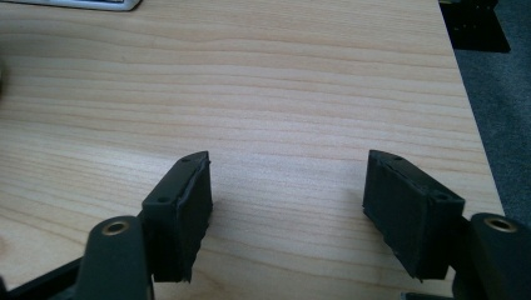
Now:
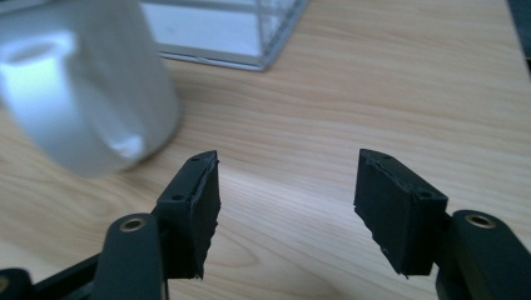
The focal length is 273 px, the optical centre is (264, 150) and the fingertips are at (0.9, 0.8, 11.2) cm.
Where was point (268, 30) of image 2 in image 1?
out of view
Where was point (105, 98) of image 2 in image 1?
out of view
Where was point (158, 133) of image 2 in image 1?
out of view
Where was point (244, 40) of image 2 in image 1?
out of view
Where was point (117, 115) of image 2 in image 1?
out of view
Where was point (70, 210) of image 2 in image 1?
out of view
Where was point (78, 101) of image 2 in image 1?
out of view
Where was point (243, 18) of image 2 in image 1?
out of view
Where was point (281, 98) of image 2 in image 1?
[153, 42]
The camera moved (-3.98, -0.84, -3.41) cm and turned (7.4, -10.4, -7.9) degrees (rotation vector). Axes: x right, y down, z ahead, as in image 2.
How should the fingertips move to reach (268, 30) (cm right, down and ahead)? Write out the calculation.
Match in image 1: out of view, so can't triangulate
Depth ≈ 24.2 cm
Right of the camera ≈ 0.4 cm
Down from the camera ≈ -10.8 cm
From the fingertips = (right, down, depth) − fingertips = (0.4, -10.8, 24.2) − (0.9, 0.8, 11.2) = (-0.5, -11.6, 13.0) cm
Between the fingers? no
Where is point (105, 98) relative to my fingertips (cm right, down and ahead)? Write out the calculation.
Match in image 1: out of view, so can't triangulate
Depth ≈ 12.5 cm
Right of the camera = (x − centre x) × depth / focal length = (105 − 264) × 12.5 / 273 = -7.3 cm
Down from the camera = (y − centre y) × depth / focal length = (98 − 150) × 12.5 / 273 = -2.4 cm
From the fingertips = (right, down, depth) − fingertips = (-7.3, -2.4, 12.5) − (0.9, 0.8, 11.2) = (-8.2, -3.2, 1.3) cm
Between the fingers? no
